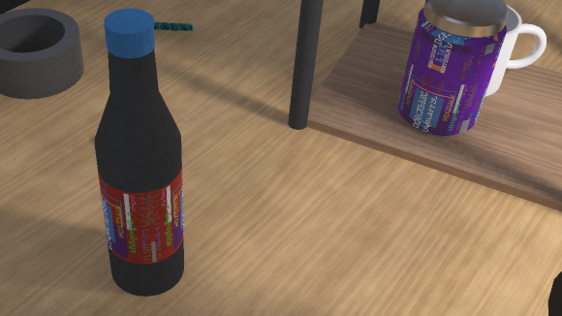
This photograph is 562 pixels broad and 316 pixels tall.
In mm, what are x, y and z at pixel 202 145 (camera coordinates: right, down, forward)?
(-78, -12, 698)

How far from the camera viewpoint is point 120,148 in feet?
1.508

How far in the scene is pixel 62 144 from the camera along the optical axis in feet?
2.240

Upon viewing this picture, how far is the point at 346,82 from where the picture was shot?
78.0 centimetres

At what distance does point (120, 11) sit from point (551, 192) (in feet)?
1.444

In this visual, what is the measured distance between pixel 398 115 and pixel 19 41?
1.398 ft

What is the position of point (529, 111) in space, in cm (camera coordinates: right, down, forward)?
(26.1, -4.8, 76.4)

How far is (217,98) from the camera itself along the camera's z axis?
0.758 metres

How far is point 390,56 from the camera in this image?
826 millimetres

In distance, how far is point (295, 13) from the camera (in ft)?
2.971

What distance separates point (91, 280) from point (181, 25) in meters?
0.381

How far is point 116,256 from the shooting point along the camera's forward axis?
533 millimetres

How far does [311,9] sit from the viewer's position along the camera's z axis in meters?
0.637

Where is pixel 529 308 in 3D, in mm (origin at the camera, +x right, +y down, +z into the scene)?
(199, 121, 578)

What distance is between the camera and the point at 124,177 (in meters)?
0.470

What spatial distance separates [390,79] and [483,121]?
0.110 m
